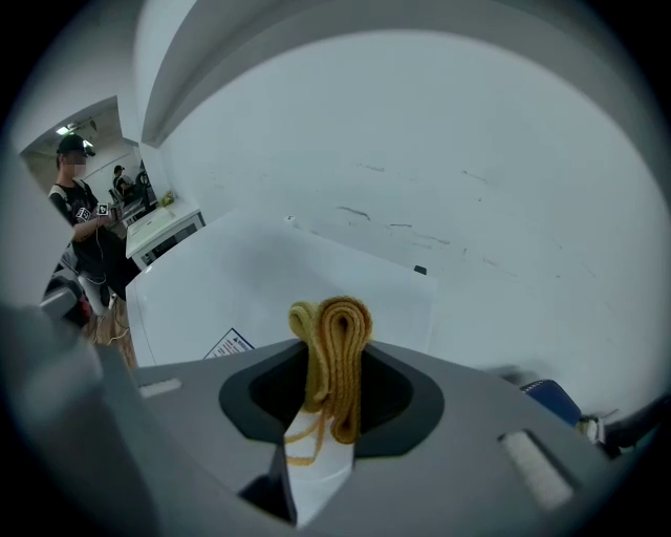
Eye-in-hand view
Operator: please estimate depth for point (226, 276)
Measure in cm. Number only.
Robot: 18.5
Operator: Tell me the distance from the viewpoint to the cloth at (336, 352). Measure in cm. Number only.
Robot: 8.0
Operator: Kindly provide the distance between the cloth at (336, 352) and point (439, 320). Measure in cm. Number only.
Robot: 42.3
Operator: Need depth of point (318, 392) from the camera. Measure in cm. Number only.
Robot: 7.8
